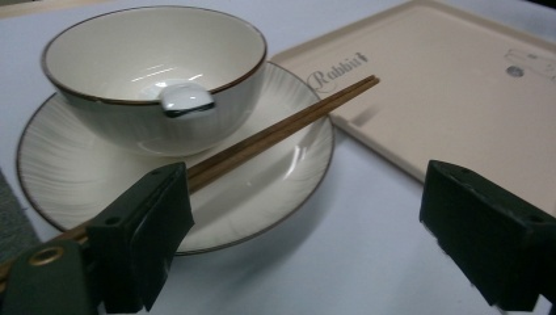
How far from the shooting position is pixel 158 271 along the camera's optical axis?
7.0 centimetres

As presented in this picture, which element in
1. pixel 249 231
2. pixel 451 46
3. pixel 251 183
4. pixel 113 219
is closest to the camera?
pixel 113 219

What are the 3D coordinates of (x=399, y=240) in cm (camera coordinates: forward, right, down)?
(17.2, 7.5, 5.1)

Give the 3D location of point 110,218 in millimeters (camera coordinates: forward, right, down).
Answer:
(62, -36, 14)

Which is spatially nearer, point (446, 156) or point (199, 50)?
point (199, 50)

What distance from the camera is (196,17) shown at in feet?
0.639

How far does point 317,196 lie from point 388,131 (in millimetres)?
96

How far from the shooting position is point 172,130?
0.436 feet

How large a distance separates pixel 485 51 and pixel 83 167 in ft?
1.516

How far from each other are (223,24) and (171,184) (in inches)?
5.88

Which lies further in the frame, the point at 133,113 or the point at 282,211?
the point at 282,211

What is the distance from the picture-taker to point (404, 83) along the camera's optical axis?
0.293 metres

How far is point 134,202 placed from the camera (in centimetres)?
6.8

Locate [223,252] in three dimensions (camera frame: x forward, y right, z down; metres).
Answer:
(0.155, -0.029, 0.052)

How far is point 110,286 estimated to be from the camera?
0.061 metres

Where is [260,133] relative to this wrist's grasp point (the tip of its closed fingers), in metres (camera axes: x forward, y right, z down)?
(0.054, -0.020, -0.021)

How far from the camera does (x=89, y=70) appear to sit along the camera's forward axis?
0.170 m

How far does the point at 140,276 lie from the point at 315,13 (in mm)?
416

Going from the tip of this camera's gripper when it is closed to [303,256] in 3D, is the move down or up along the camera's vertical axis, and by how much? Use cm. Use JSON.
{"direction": "down", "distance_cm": 4.9}

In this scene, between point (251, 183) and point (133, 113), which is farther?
point (251, 183)

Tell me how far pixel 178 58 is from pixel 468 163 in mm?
235

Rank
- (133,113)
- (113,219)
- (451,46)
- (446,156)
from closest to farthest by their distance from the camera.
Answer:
1. (113,219)
2. (133,113)
3. (446,156)
4. (451,46)

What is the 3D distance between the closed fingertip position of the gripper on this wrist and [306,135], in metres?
0.094

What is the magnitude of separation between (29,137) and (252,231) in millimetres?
136

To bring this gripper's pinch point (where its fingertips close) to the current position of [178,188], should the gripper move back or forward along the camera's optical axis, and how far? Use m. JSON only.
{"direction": "back", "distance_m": 0.028}

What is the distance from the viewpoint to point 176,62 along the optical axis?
19.9 cm

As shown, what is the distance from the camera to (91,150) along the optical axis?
181mm
